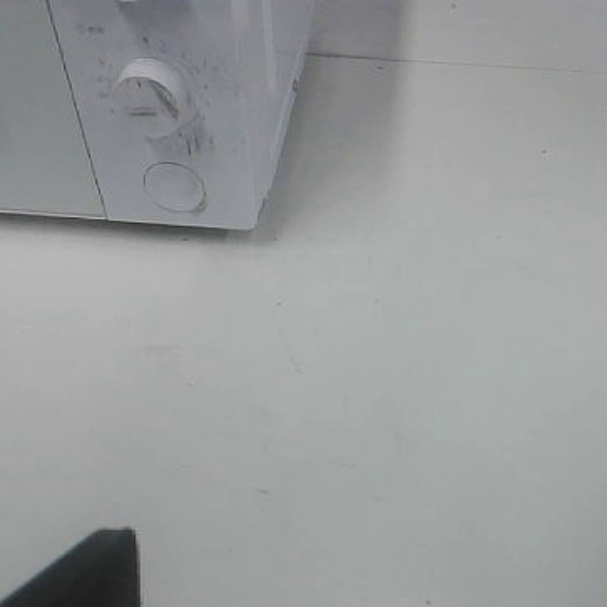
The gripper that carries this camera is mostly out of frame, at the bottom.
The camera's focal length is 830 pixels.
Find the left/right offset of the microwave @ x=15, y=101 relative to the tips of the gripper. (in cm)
Roughly 19.2 cm left.
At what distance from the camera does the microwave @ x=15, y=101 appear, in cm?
Maybe 46.3 cm.
